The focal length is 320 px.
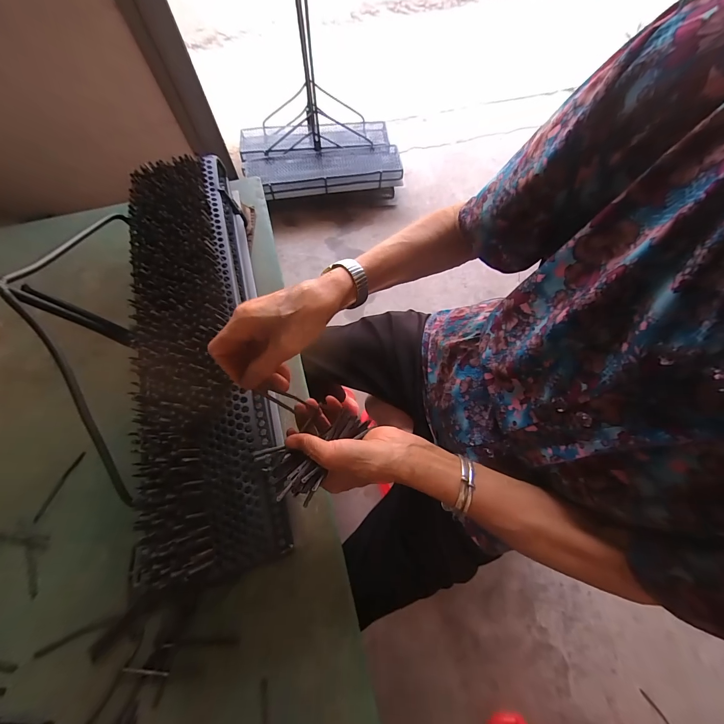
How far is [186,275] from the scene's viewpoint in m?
0.43

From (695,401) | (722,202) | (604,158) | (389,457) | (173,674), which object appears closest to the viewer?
(722,202)

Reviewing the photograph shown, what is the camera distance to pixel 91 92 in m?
1.15

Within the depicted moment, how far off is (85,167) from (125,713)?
1874mm

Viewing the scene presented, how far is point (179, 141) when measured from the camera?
1.36 meters

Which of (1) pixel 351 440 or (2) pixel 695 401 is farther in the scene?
(1) pixel 351 440

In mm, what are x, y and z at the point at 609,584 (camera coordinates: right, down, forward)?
(222, 199, 288)

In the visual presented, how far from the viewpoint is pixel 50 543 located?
0.42 m

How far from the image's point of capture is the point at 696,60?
6.33 inches

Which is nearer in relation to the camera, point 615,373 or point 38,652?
point 615,373

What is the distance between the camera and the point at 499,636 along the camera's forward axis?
2.838 ft

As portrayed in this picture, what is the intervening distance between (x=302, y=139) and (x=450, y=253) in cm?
133.3

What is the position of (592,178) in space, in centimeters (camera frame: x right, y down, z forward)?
(15.9, -12.7, 22.1)

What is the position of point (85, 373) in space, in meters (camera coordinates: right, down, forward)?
(-0.412, 0.017, 0.478)

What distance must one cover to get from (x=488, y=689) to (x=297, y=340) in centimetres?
110.9

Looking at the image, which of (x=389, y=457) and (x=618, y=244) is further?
(x=389, y=457)

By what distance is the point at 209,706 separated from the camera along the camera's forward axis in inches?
14.22

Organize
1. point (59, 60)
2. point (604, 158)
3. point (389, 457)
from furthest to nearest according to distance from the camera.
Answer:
point (59, 60) → point (389, 457) → point (604, 158)

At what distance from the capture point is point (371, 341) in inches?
22.08

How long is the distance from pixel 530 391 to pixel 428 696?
3.055ft

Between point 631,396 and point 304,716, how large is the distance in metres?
0.48

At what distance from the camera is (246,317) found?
11.14 inches

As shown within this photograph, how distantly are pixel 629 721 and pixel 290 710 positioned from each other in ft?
3.40
